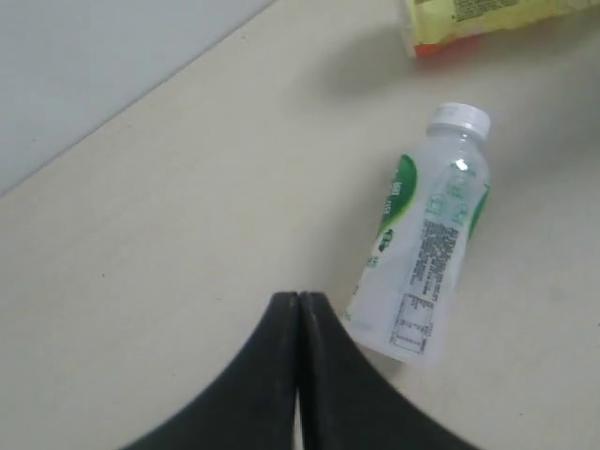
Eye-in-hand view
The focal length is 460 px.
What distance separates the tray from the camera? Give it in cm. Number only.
Can't see any tray.
Estimate the camera's range to pixel column 455, row 247. Give it in cm. Number only.
29.2
What is the true 3D distance from pixel column 39, row 69 to pixel column 105, row 33? Give it in cm. Number only.
6.5
Camera distance of the white-green bottle? Give it in cm. Number only.
28.7
